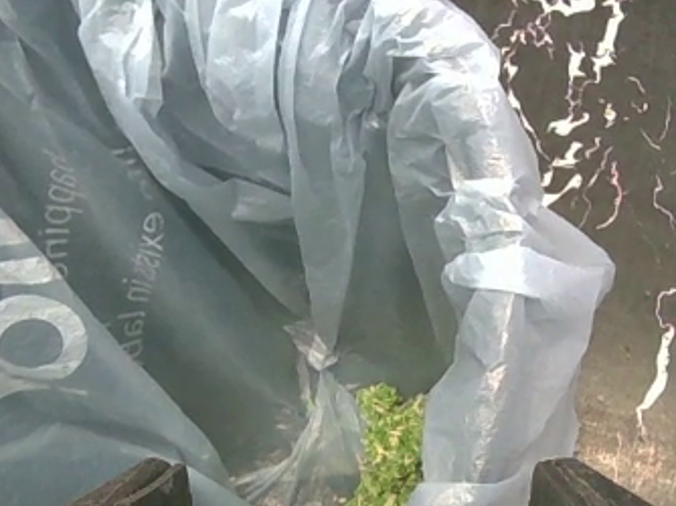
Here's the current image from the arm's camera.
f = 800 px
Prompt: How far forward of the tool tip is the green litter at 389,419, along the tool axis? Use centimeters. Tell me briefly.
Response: The axial distance from the jaws to the green litter at 389,419 is 16.6 centimeters.

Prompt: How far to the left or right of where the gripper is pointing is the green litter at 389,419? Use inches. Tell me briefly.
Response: Measured left/right from the fingertips, the green litter at 389,419 sits 0.7 inches right.

